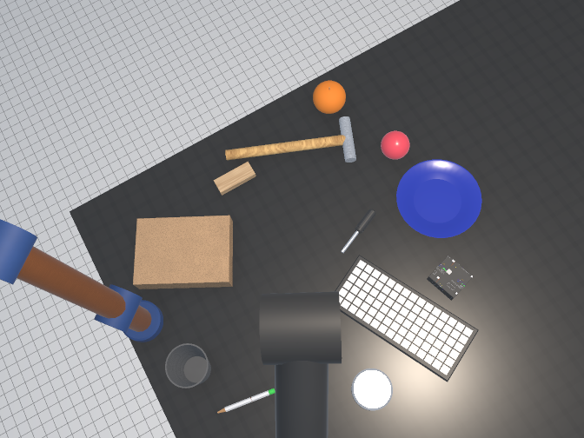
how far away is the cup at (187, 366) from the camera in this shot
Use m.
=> 1.35
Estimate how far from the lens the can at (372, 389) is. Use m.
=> 1.28
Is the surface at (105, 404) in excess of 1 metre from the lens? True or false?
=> true
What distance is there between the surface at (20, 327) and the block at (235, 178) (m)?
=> 1.10
